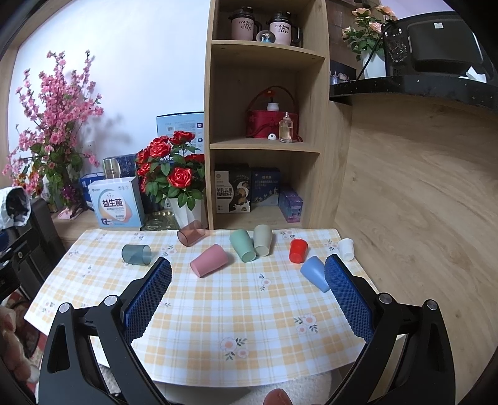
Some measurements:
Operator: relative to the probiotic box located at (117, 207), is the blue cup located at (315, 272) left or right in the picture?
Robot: right
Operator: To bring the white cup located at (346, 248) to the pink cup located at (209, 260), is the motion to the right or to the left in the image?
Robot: left
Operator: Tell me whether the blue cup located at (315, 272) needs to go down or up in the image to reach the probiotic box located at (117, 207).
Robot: up
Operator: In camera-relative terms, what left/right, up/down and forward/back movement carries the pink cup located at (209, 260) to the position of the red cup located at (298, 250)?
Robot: 28.5 centimeters right, 1.6 centimeters up, 6.2 centimeters forward
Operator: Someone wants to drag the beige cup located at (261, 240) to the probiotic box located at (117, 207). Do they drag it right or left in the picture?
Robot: left
